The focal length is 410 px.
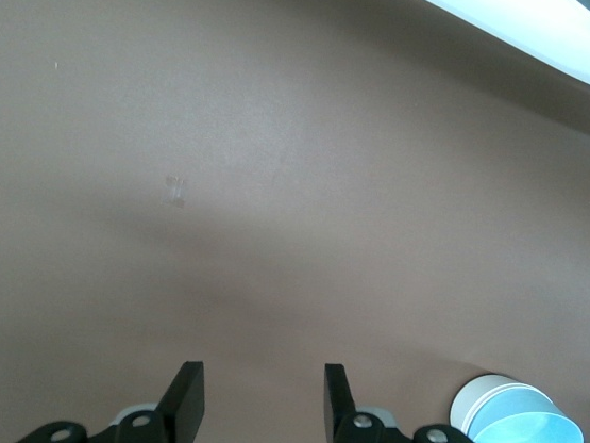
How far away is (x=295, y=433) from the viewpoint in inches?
18.53

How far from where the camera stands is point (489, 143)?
0.47m

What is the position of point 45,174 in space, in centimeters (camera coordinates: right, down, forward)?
(-24.5, -4.6, 39.8)

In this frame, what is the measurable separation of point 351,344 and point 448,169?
0.23 meters

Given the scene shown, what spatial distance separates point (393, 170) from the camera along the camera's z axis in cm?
45.3

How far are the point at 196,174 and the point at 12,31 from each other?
0.21 meters

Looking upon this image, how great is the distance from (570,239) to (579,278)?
5.3 cm

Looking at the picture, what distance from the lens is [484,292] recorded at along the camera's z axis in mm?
487

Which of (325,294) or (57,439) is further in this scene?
(325,294)

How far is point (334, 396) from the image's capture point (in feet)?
0.43

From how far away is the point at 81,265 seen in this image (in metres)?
0.41

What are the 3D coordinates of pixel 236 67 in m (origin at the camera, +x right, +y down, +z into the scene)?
(-0.059, -0.154, 0.415)

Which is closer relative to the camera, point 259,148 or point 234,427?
point 259,148

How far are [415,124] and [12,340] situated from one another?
478 mm

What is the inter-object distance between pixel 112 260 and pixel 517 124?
0.47 metres

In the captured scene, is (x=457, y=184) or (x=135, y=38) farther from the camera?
(x=457, y=184)

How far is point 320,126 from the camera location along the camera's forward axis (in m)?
0.43

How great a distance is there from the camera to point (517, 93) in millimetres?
464

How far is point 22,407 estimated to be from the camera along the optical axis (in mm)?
420

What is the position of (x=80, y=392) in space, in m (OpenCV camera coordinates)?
(-0.227, 0.181, 0.427)

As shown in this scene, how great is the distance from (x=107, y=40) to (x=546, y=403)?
1.941 feet

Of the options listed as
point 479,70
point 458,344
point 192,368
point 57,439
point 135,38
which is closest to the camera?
point 57,439

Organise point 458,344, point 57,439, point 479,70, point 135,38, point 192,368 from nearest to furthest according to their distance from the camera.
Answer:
1. point 57,439
2. point 192,368
3. point 135,38
4. point 479,70
5. point 458,344
